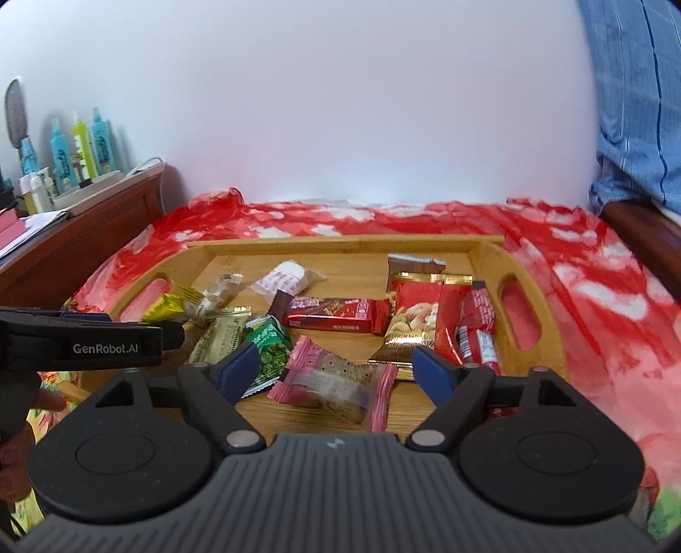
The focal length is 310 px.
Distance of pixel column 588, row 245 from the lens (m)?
0.350
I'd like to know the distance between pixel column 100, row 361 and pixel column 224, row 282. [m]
0.169
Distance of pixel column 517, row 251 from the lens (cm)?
31.9
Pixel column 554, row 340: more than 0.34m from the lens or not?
no
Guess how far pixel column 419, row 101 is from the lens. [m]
0.499
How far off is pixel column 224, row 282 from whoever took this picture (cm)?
29.0
